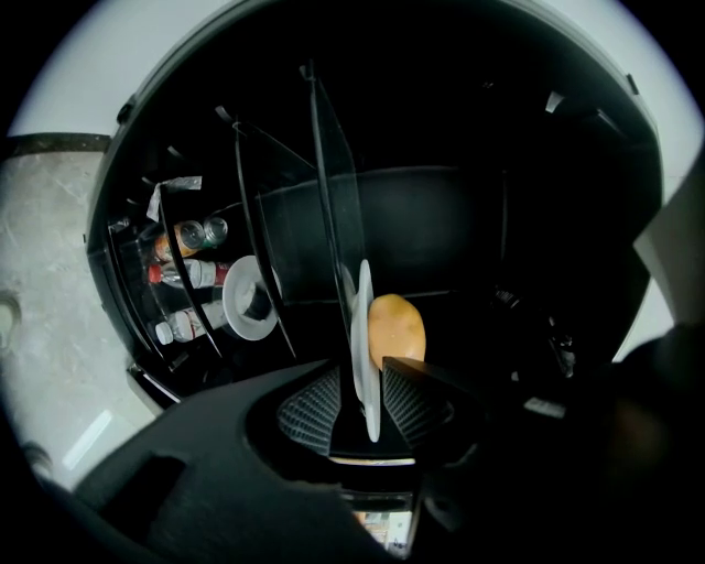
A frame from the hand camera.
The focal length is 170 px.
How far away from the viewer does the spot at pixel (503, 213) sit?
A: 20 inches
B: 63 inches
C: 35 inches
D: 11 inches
D

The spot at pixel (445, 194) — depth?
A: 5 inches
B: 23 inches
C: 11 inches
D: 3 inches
C

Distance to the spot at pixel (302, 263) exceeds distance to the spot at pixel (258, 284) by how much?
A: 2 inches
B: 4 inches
B

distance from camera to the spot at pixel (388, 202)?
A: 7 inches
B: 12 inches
B

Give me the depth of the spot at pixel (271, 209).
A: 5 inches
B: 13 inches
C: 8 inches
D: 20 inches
B

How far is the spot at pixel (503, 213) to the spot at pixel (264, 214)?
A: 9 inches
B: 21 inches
B

